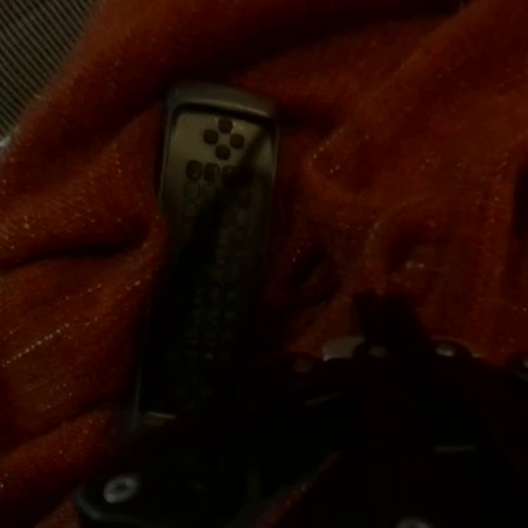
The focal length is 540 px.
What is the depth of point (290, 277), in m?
0.24
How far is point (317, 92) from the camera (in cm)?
23.4
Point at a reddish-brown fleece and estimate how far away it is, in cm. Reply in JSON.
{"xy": [515, 133], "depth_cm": 20.4}
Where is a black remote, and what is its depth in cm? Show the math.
Position in the image: (219, 149)
Edge pixels: (168, 253), (263, 264)
Span in pixels = √((263 - 168)² + (264 - 253)²) = 96 px
Real span ≈ 4.0 cm
Distance from the camera = focal length · real span / span in pixels = 540 · 4.0 / 96 = 22.5 cm
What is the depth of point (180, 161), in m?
0.22
